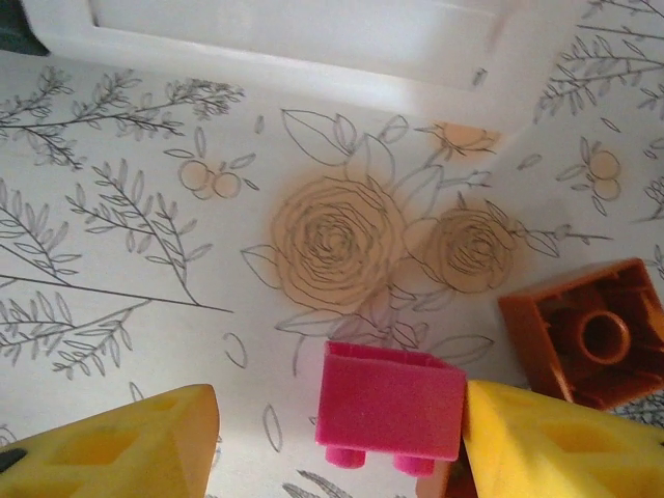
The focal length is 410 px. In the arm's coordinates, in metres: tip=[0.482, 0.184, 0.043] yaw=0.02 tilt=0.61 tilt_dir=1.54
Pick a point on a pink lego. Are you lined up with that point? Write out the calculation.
Pink lego: at (392, 402)
Spot straight below the gripper: (340, 403)
Offset right in the image ≈ 0.011 m
Offset up in the image ≈ 0.002 m
Image right, in the arm's axes = (cos(yaw), sin(yaw)) = (cos(0.02), sin(0.02)) = (1.000, 0.020)
Image up, in the arm's axes = (-sin(yaw), cos(yaw)) = (-0.020, 1.000)
Move = offset right * image right + offset up * image up = 0.011 * (1.000, 0.020) + 0.002 * (-0.020, 1.000) = (0.011, 0.002) m
Target = tip + move = (0.482, 0.184) + (0.011, 0.002) = (0.493, 0.186) m
Length of the move = sqrt(0.011^2 + 0.002^2) = 0.011 m
Lined up (within 0.02 m)? 0.011 < 0.02, so yes
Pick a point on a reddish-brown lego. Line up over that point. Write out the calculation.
Reddish-brown lego: at (586, 329)
Spot straight below the gripper: (340, 403)
Offset right in the image ≈ 0.067 m
Offset up in the image ≈ 0.016 m
Image right, in the arm's axes = (cos(yaw), sin(yaw)) = (cos(0.02), sin(0.02)) = (1.000, 0.020)
Image up, in the arm's axes = (-sin(yaw), cos(yaw)) = (-0.020, 1.000)
Move = offset right * image right + offset up * image up = 0.067 * (1.000, 0.020) + 0.016 * (-0.020, 1.000) = (0.067, 0.017) m
Target = tip + move = (0.482, 0.184) + (0.067, 0.017) = (0.549, 0.201) m
Length of the move = sqrt(0.067^2 + 0.017^2) = 0.069 m
Lined up before the move (within 0.02 m)? 0.069 >= 0.02, so no
